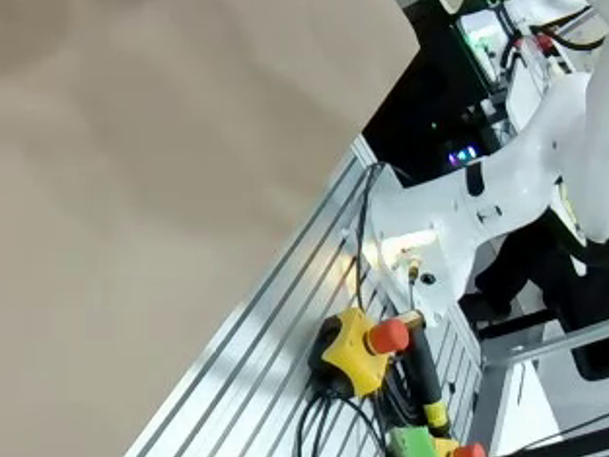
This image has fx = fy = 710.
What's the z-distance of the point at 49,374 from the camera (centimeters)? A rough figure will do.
Approximately 36 centimeters.
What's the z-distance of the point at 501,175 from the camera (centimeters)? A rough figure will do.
Approximately 96 centimeters.
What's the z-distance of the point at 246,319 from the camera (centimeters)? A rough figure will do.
Approximately 75 centimeters.
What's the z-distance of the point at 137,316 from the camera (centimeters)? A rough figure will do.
Approximately 43 centimeters.
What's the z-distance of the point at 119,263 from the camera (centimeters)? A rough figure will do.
Approximately 43 centimeters.
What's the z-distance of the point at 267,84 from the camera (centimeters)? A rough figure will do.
Approximately 66 centimeters.
